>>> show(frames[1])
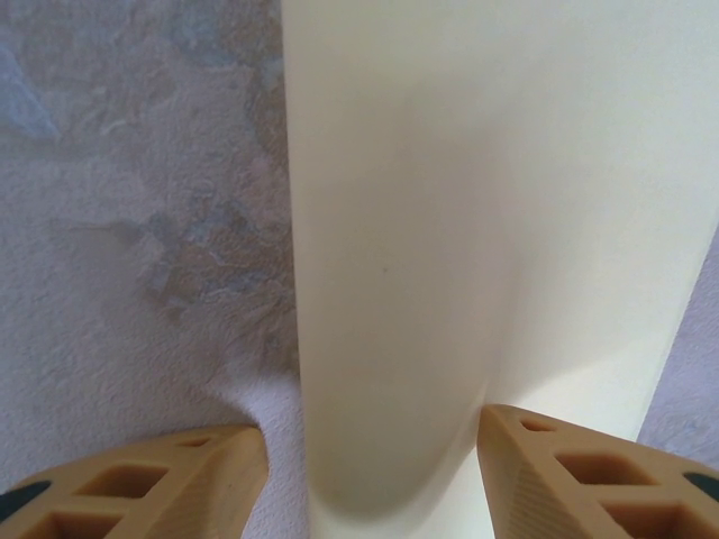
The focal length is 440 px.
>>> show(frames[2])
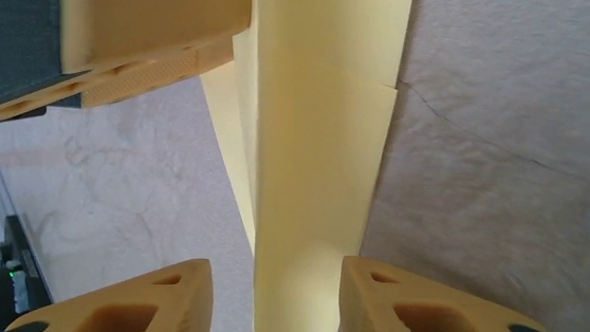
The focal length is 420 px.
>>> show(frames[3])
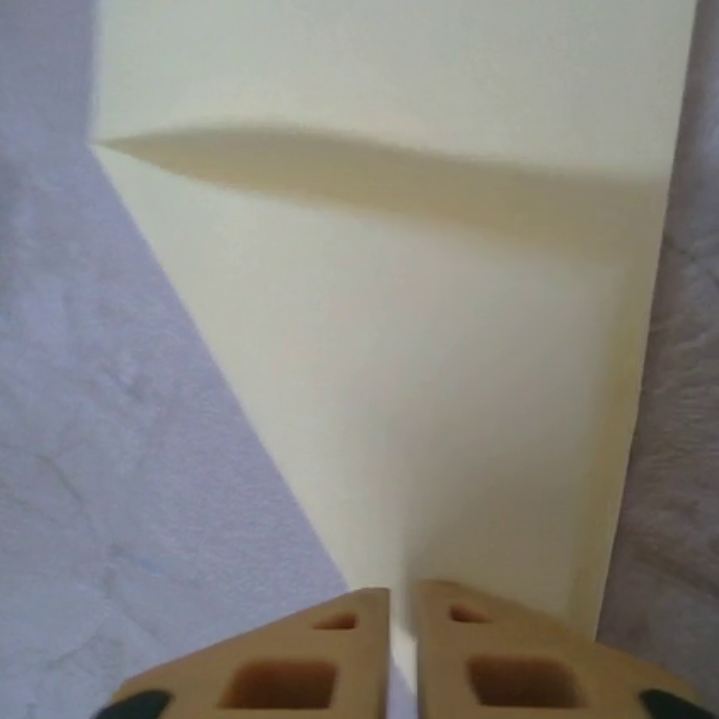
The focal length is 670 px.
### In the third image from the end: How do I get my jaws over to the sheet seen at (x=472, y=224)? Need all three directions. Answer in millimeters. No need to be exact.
16 to the right, 50 up and 12 back

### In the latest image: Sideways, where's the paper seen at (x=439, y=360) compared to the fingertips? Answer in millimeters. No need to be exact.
4 to the right

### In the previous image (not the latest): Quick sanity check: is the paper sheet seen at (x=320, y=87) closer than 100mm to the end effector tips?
yes

